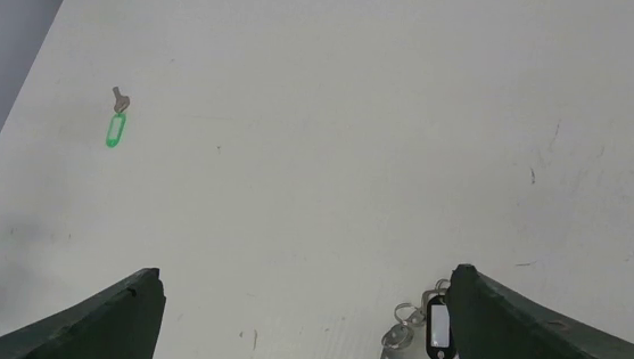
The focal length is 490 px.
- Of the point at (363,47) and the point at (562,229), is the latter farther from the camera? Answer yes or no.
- No
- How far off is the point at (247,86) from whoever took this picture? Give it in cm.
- It's 56.3 centimetres away.
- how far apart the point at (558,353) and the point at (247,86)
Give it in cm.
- The distance is about 51.3 centimetres.
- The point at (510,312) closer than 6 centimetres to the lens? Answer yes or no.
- No
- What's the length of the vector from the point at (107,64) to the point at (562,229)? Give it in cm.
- Roughly 64.0 centimetres in a straight line.
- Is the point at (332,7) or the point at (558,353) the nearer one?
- The point at (558,353) sits closer.
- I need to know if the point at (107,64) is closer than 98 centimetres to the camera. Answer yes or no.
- Yes
